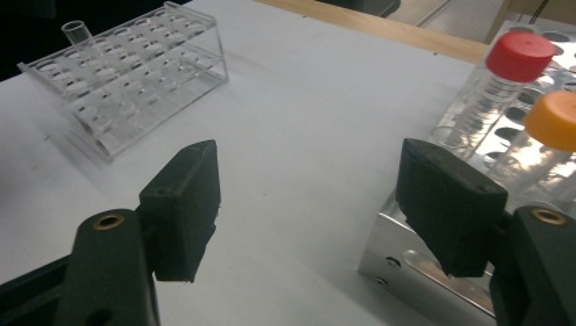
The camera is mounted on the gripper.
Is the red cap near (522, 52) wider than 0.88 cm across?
yes
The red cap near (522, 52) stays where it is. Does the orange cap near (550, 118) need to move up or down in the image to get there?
up
